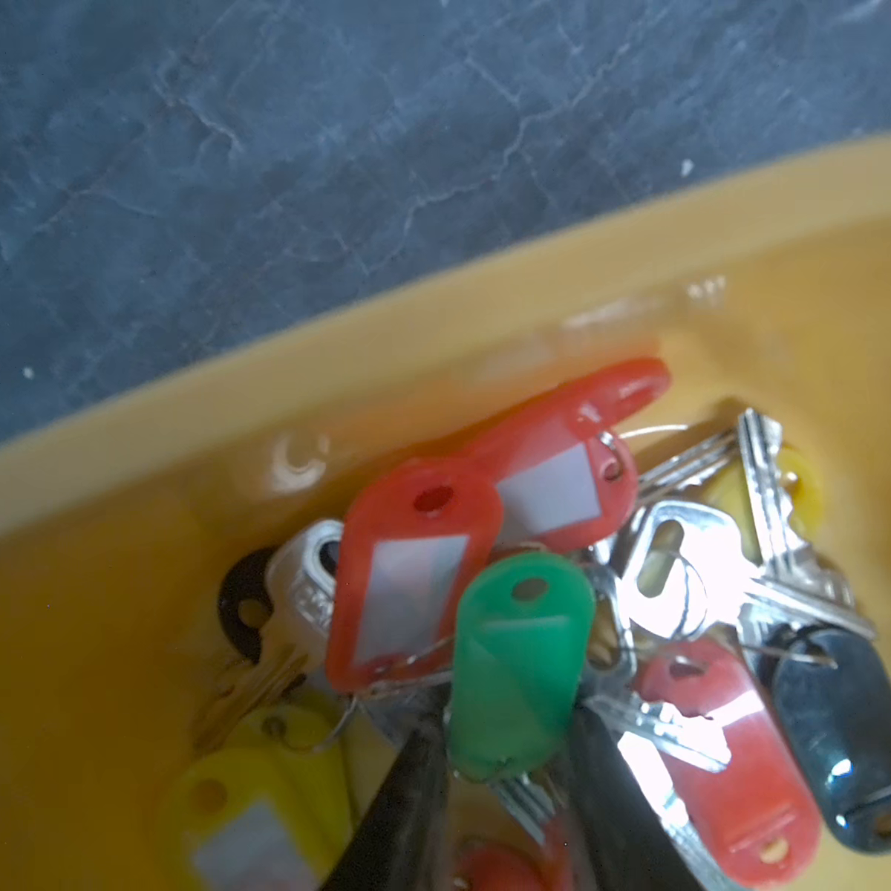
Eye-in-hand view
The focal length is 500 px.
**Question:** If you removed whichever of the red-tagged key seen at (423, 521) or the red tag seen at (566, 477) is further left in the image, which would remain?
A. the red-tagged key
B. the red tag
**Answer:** B.

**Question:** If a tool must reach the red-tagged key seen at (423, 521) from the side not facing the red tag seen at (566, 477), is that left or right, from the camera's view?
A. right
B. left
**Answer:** B.

